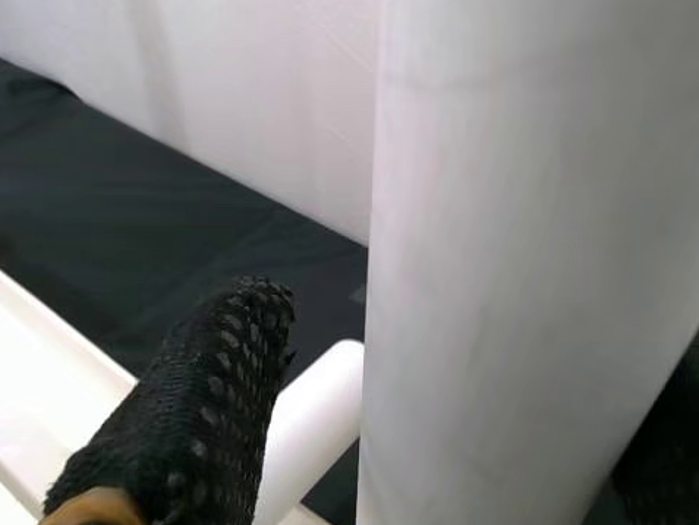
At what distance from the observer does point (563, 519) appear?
7.1 centimetres

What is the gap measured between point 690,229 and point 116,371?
0.241 meters

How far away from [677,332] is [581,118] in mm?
25

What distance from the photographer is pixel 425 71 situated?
0.047 metres

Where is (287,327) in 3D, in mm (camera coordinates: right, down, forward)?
(-10, 10, 94)

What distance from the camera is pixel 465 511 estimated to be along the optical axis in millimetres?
68

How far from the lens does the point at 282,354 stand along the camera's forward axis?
90mm

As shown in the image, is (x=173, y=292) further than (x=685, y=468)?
Yes

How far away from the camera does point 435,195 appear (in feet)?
0.169

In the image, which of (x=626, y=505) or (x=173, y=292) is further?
(x=173, y=292)

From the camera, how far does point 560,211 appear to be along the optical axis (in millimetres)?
46

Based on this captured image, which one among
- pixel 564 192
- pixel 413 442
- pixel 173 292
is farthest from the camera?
pixel 173 292

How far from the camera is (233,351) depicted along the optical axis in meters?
0.072

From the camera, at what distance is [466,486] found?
0.213 feet

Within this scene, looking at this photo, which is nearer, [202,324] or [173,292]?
[202,324]

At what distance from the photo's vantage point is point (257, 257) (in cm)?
36.2

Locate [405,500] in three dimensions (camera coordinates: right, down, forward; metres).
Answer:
(0.007, 0.029, 0.072)

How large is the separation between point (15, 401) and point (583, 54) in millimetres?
273

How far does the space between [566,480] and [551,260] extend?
3.0cm

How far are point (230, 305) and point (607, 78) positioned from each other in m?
0.057

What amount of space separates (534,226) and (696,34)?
0.056ft

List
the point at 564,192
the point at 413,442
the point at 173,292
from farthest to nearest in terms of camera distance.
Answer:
the point at 173,292, the point at 413,442, the point at 564,192

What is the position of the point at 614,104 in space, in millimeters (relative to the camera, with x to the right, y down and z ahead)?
(18, -11, 41)
